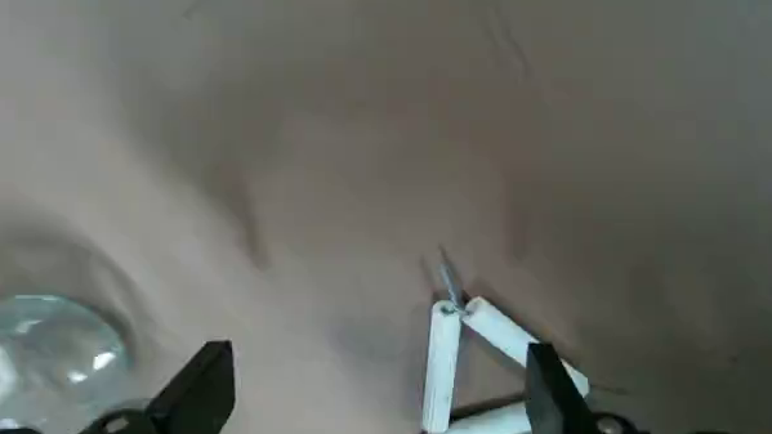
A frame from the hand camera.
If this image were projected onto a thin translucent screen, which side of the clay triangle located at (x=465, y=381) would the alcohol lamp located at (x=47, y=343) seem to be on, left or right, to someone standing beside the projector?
left
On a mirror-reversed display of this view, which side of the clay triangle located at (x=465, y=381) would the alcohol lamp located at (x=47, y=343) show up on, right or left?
right
